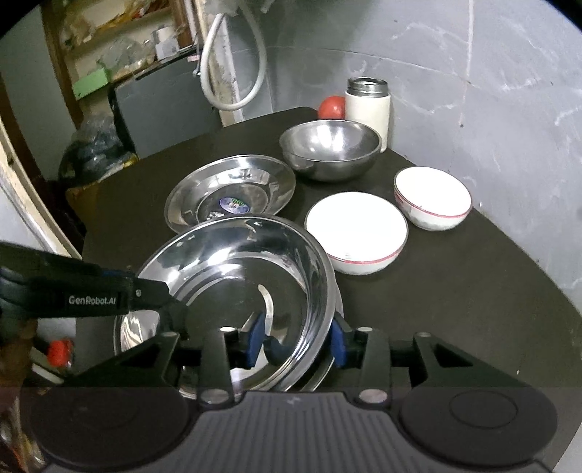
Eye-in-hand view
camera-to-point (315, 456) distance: 1.5 in
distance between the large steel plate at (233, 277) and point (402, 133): 12.5 in
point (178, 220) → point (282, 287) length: 6.7 in
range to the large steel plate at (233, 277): 7.8 in
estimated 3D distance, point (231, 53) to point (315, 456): 32.1 in
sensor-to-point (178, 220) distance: 11.1 in
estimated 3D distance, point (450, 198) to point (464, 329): 5.3 in
